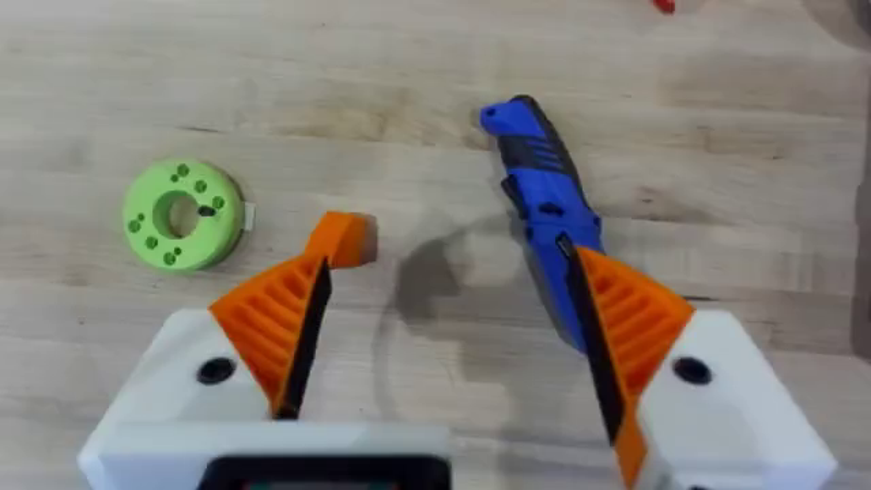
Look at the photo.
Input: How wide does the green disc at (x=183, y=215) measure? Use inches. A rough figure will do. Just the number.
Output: 4
